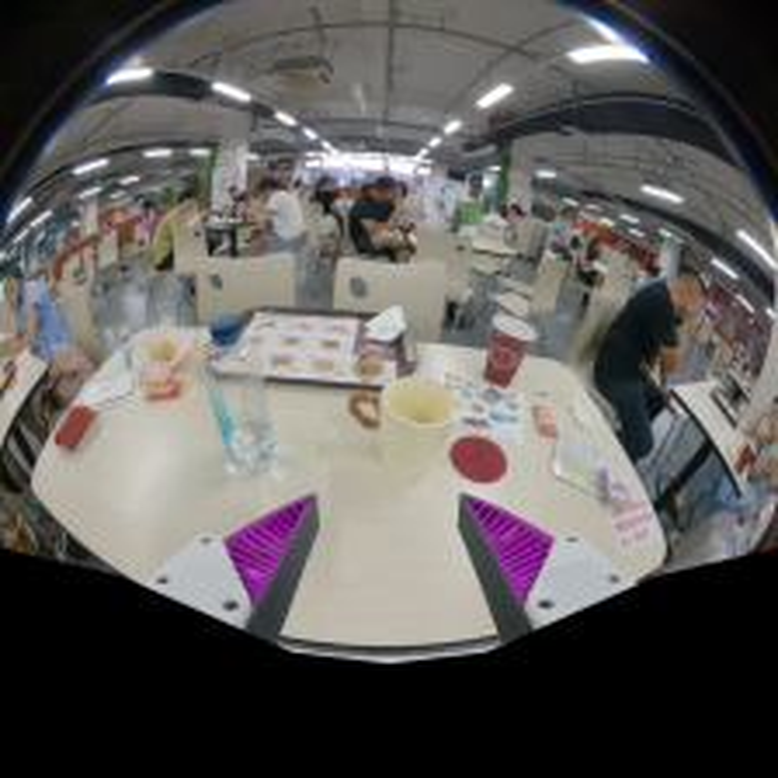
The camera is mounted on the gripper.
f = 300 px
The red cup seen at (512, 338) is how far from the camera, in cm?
Approx. 51.7 cm.
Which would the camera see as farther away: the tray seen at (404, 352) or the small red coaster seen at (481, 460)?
The tray.
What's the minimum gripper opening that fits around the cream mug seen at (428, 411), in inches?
Approx. 4.2 in.
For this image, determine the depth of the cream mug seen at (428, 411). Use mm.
Approx. 411 mm.
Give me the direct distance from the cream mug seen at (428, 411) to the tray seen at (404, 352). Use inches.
Approx. 8.4 in.
